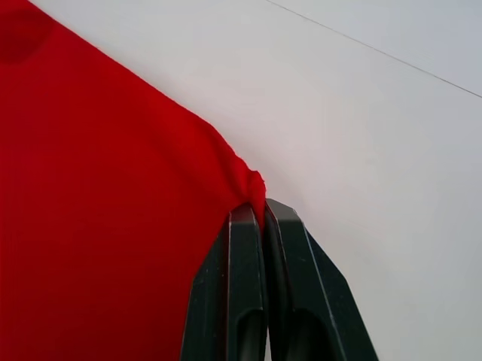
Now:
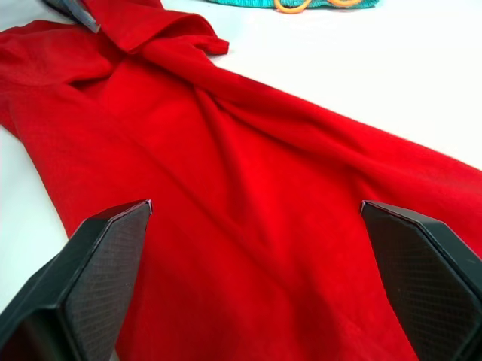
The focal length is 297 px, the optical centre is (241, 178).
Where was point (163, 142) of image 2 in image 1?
out of view
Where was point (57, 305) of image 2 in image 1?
on the gripper
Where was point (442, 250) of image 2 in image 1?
on the gripper
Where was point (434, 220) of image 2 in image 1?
on the gripper
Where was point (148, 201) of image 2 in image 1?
on the gripper
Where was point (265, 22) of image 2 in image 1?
out of view
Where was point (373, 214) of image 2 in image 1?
on the gripper
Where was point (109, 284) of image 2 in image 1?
on the gripper
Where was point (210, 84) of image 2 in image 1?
out of view
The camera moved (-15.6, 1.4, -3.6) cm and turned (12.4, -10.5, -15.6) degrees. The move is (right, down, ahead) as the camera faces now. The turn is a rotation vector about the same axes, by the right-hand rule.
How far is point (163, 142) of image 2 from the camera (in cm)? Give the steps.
In image 1: out of view, so can't triangulate
Depth by eye ≈ 20.2 cm
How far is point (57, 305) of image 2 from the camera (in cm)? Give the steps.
In image 1: it moves with the camera, so can't triangulate
Depth by eye ≈ 5.3 cm
